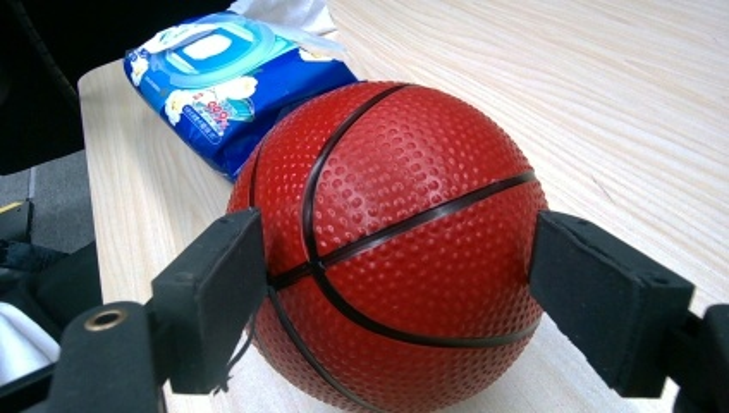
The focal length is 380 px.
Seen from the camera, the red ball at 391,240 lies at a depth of 8 centimetres.
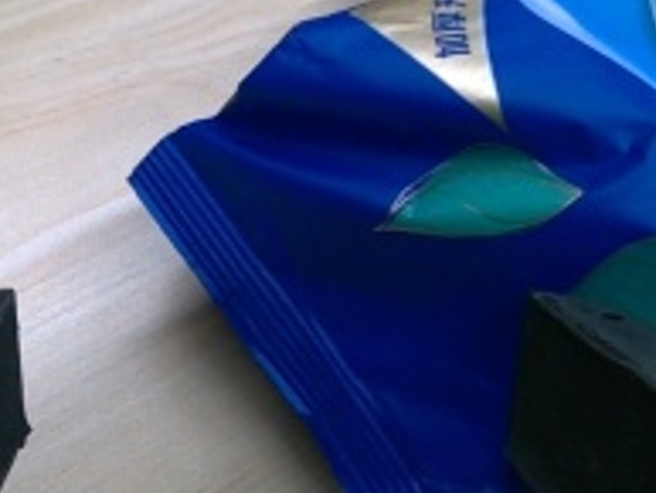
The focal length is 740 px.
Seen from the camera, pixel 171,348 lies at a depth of 15 centimetres.
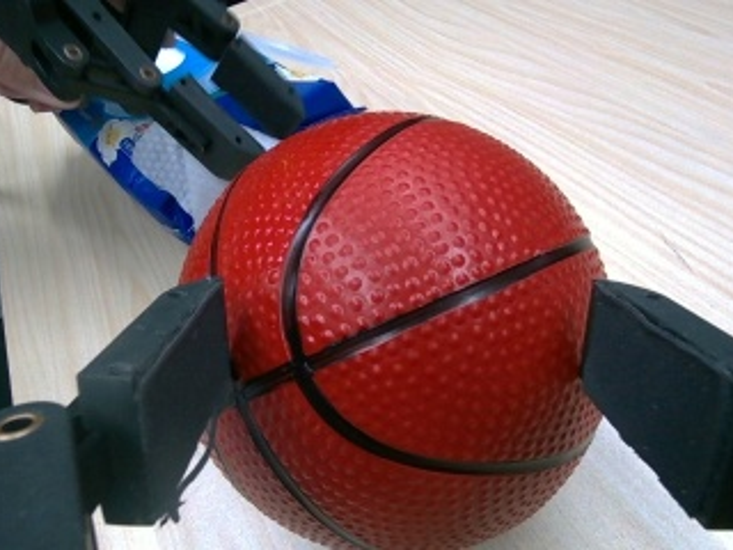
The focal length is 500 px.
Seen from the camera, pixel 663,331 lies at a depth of 7 centimetres.
